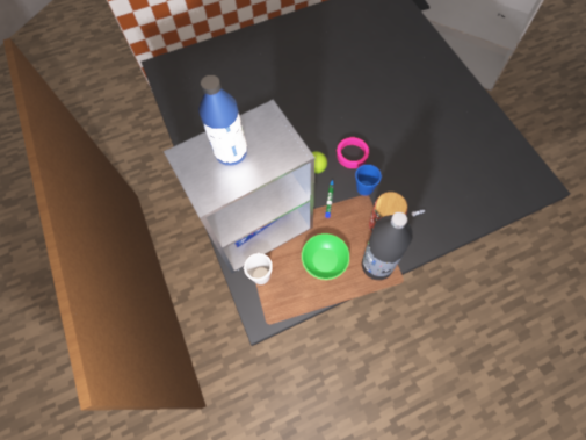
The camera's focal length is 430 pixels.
Input: Camera distance of the bowl @ (325, 257)?
Output: Around 1166 mm.
Input: Does the camera see the bottle @ (386, 246) at a greater distance than the cup @ (258, 268)?
Output: no
Input: Point (232, 267) is how far from the camera?
Output: Estimated at 1124 mm.
Input: which one closer to camera, point (326, 275) or point (578, 192)?
Output: The nearer one is point (326, 275).
Input: What distance separates point (252, 244) from the camera?
Output: 1181 mm, roughly.
